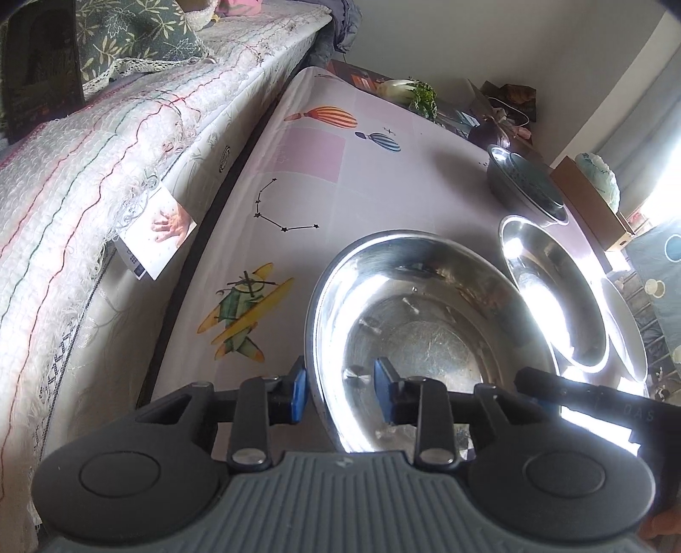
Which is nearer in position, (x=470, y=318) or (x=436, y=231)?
(x=470, y=318)

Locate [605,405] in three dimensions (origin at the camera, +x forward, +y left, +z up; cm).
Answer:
(12.4, -14.6, -6.5)

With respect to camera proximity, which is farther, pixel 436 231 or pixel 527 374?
pixel 436 231

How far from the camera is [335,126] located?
0.352m

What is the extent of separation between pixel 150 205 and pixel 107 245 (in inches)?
1.66

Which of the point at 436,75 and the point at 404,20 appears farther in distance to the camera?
the point at 436,75

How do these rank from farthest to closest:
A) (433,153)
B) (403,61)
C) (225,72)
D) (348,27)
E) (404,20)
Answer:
(403,61) > (404,20) > (348,27) > (433,153) > (225,72)

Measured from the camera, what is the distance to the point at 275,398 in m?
0.096

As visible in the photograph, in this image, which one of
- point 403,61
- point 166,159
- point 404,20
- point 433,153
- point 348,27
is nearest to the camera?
point 166,159

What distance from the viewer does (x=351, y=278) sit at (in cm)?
18.6

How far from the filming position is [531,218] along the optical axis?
0.388 m

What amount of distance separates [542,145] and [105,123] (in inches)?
74.74

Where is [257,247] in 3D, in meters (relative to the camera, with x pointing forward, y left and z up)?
(0.217, 0.061, 0.030)

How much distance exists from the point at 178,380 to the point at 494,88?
2103mm

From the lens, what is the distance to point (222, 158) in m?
0.432

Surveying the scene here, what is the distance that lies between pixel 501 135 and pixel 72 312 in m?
0.778

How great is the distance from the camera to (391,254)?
19.8cm

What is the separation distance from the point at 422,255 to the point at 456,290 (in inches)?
1.45

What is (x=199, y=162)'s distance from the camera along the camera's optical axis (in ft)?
1.036

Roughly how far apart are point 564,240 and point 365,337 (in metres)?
0.486

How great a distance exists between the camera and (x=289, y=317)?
0.190m

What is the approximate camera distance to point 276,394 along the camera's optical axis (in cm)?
9.8

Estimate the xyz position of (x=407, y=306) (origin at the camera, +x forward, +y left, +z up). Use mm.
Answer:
(203, -41, -11)
